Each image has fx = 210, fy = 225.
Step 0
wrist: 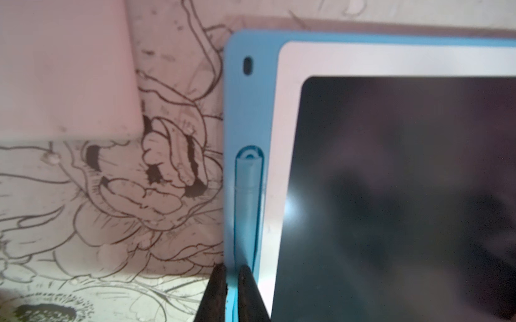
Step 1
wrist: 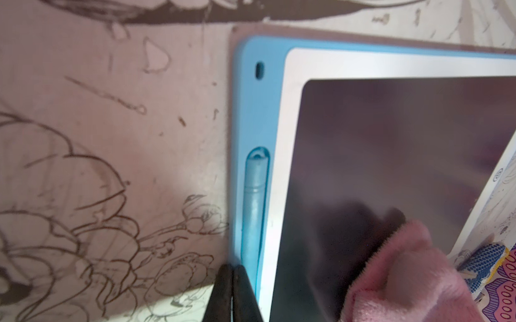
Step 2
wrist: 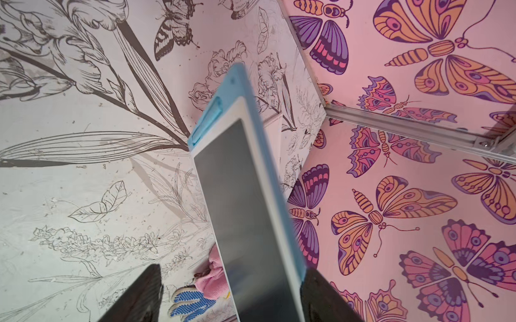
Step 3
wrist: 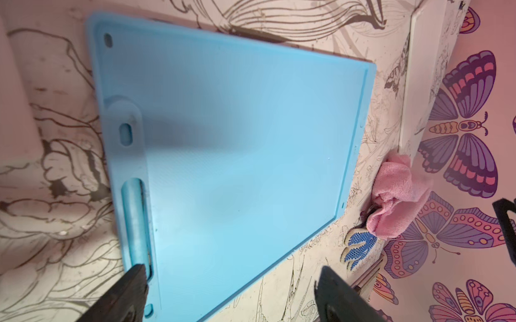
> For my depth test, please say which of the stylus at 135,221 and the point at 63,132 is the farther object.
The stylus at 135,221.
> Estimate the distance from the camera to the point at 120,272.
4.2 inches.
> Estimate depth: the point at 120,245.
4.0 inches.
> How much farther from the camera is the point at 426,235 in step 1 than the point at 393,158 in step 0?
2.6 inches.
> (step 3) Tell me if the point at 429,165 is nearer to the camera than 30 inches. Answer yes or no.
Yes.
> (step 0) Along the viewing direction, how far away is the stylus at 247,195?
3.0 inches.
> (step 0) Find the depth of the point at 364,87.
2.8 inches.
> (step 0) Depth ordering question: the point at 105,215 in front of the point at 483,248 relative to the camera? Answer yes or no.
Yes.
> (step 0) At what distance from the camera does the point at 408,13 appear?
2.6 inches.
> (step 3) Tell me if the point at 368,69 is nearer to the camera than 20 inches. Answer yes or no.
Yes.
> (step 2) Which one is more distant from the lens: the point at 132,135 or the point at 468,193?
The point at 468,193.
